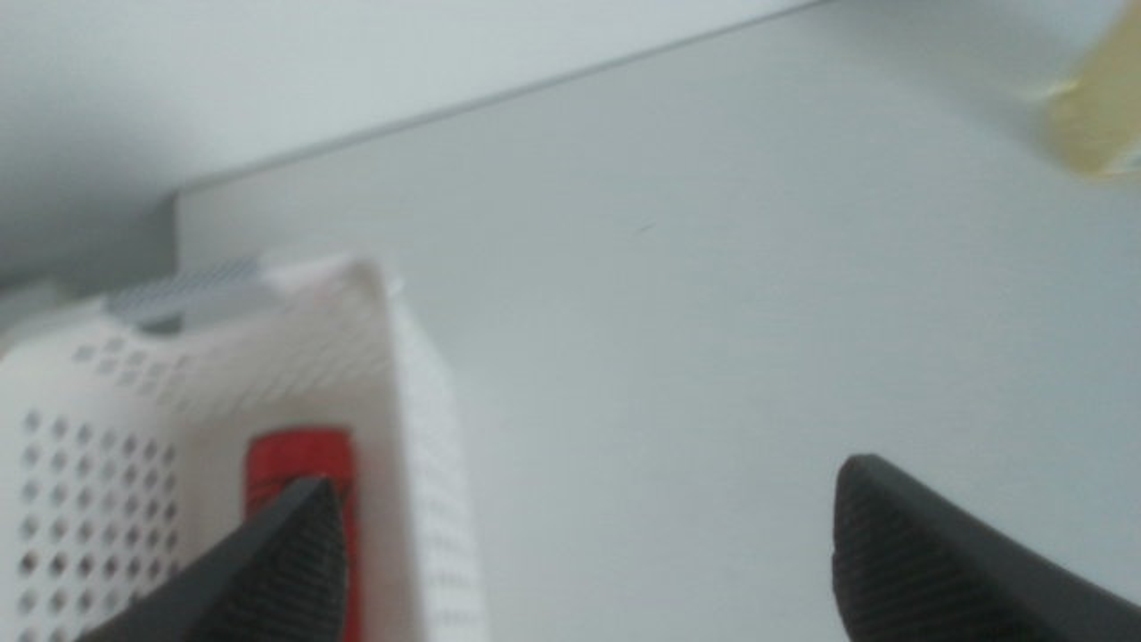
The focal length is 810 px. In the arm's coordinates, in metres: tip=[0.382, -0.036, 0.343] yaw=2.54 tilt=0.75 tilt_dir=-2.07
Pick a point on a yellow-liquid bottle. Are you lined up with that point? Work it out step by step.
Yellow-liquid bottle: at (1095, 107)
Spot straight below the gripper: (650, 609)
Offset right in the image ≈ 0.257 m
Offset up in the image ≈ 0.246 m
Image right, in the arm's axes = (cos(yaw), sin(yaw)) = (cos(2.54), sin(2.54)) = (-0.824, 0.566)
Image up, in the arm's axes = (-sin(yaw), cos(yaw)) = (-0.566, -0.824)
Move = offset right · image right + offset up · image up = 0.257 · (-0.824, 0.566) + 0.246 · (-0.566, -0.824) = (-0.351, -0.057) m
Goal = tip + move = (0.382, -0.036) + (-0.351, -0.057) = (0.031, -0.093) m
Distance to move = √((-0.351)² + (-0.057)²) = 0.356 m
Lined up (within 0.02 m)? 0.356 ≥ 0.02, so no
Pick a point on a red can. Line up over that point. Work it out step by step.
Red can: at (303, 452)
Spot straight below the gripper: (650, 609)
Offset right in the image ≈ -0.177 m
Offset up in the image ≈ 0.082 m
Image right, in the arm's axes = (cos(yaw), sin(yaw)) = (cos(2.54), sin(2.54)) = (-0.824, 0.566)
Image up, in the arm's axes = (-sin(yaw), cos(yaw)) = (-0.566, -0.824)
Move = offset right · image right + offset up · image up = -0.177 · (-0.824, 0.566) + 0.082 · (-0.566, -0.824) = (0.099, -0.168) m
Goal = tip + move = (0.382, -0.036) + (0.099, -0.168) = (0.481, -0.204) m
Distance to move = √(0.099² + (-0.168)²) = 0.195 m
Already lined up (within 0.02 m)? 0.195 ≥ 0.02, so no
